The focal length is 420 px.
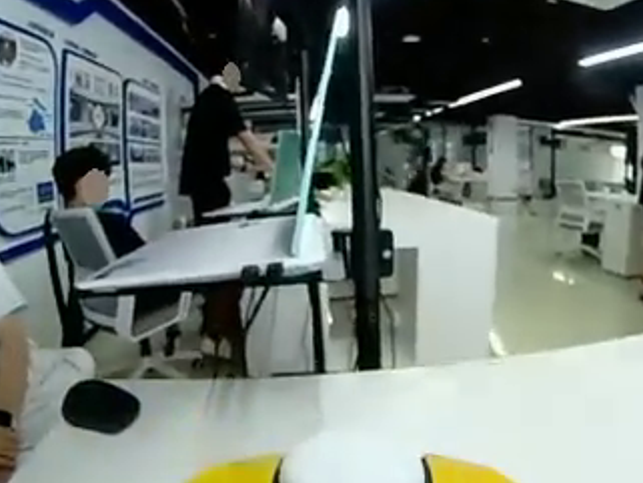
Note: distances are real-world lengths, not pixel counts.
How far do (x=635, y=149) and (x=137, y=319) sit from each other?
5.536m

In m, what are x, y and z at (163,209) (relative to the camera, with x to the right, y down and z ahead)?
(-1.687, -0.360, 4.304)

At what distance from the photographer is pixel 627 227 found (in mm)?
3030

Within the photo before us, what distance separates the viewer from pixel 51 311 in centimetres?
213.5

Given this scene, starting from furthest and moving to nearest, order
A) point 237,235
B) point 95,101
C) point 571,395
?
point 95,101
point 237,235
point 571,395

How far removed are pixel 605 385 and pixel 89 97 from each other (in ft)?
10.607

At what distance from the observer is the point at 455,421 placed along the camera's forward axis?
0.365 m

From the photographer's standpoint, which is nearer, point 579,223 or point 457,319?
point 457,319

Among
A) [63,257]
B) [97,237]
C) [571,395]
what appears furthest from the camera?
[63,257]

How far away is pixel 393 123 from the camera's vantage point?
495.1 cm

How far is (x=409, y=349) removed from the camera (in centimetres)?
199.0

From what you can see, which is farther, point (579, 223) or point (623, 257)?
point (579, 223)

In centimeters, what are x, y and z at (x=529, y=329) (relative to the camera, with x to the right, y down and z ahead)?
(129.5, 53.6, 237.3)

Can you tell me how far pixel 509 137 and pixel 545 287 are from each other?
7.835 ft

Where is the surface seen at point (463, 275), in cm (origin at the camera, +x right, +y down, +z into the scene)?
(65.9, 15.3, 188.6)

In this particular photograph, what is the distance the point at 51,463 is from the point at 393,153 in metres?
4.997

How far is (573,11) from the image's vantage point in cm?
317.7

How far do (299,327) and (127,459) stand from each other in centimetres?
156.3

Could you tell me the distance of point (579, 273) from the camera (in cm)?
346.2

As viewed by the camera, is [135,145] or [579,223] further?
[579,223]

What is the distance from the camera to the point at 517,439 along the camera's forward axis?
32.4 centimetres

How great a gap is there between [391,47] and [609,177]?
3.151 m

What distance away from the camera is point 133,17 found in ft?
10.516
